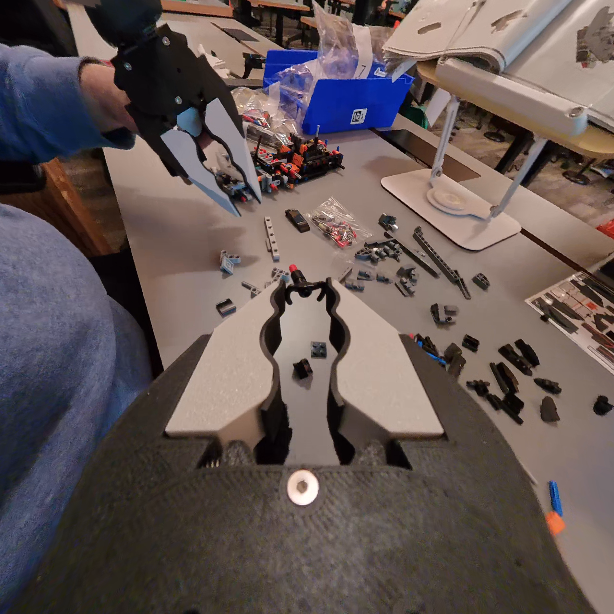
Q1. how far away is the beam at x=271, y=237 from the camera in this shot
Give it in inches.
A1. 13.9 inches.

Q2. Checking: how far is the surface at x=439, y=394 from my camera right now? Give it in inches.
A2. 2.8 inches.

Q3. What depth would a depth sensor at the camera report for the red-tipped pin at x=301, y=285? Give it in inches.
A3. 5.9 inches.

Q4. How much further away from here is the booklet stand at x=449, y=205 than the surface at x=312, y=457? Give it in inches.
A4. 9.8 inches.

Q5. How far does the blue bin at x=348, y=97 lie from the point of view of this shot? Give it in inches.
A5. 22.3 inches.

